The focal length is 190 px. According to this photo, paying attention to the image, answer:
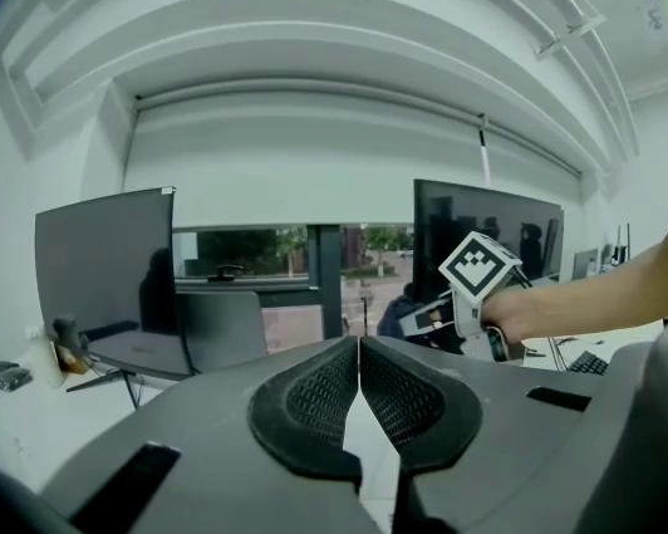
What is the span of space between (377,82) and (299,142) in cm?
44.4

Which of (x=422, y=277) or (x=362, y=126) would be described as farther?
(x=362, y=126)

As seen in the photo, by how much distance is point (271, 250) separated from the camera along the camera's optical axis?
787 millimetres

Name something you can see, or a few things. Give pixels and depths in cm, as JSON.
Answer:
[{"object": "monitor", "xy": [486, 225], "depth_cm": 30.2}]

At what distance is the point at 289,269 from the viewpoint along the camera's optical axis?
31.73 inches

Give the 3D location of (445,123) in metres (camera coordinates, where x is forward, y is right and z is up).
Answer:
(0.682, 0.540, 0.701)

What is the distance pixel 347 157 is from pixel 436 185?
1.609ft

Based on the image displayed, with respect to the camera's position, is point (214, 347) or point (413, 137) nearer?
point (214, 347)

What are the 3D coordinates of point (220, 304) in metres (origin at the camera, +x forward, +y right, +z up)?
(0.388, -0.247, -0.086)

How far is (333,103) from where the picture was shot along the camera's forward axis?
2.018 ft

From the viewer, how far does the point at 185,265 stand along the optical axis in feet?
2.559

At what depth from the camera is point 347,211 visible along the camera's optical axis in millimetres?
682

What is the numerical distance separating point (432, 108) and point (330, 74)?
50.2 centimetres

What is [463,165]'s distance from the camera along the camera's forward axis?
72.3cm

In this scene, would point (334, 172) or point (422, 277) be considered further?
point (334, 172)

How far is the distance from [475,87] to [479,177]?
45.0 centimetres

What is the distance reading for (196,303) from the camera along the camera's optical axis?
0.378 meters

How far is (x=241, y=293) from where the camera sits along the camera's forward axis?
39.4 centimetres
